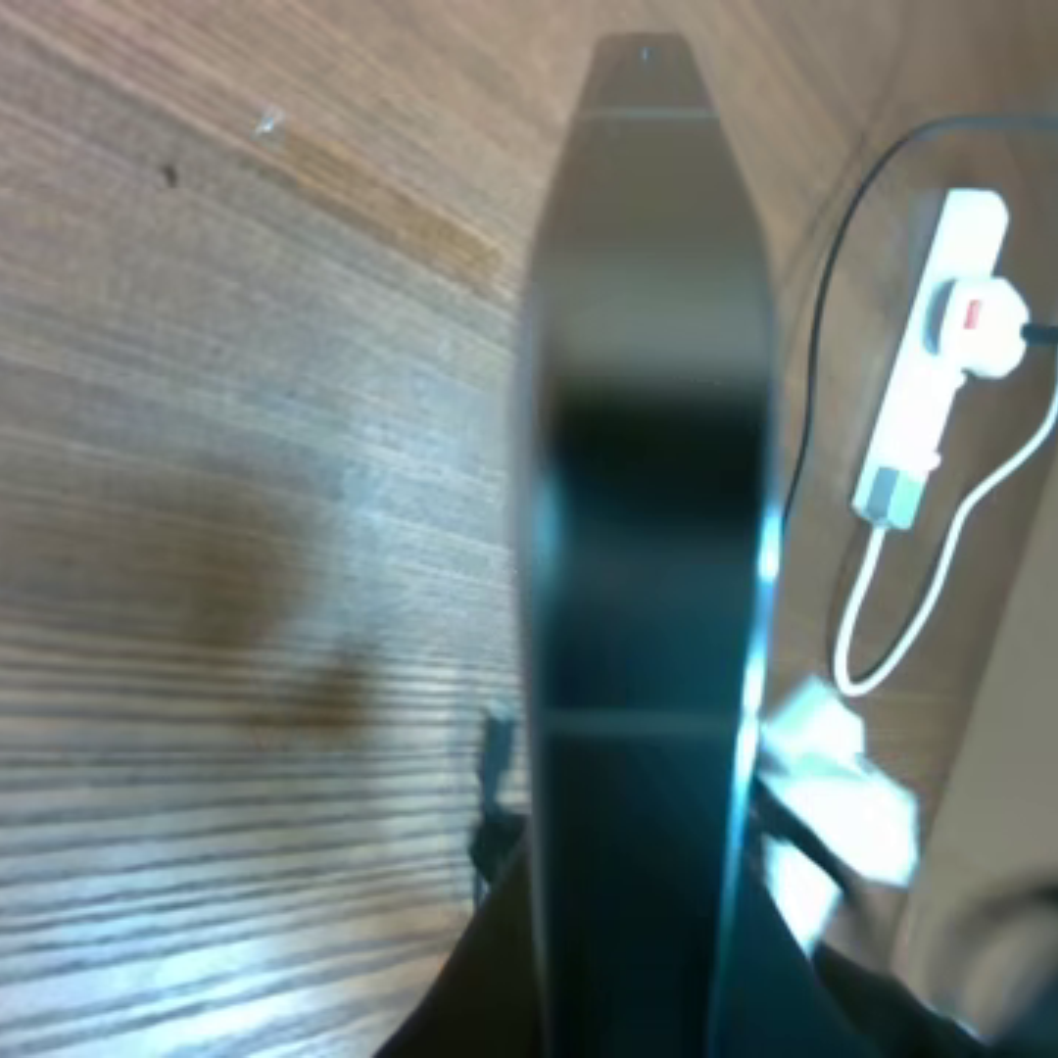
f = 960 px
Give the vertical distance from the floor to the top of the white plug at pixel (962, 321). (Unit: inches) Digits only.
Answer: 2.2
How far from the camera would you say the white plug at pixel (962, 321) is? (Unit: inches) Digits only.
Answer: 21.0
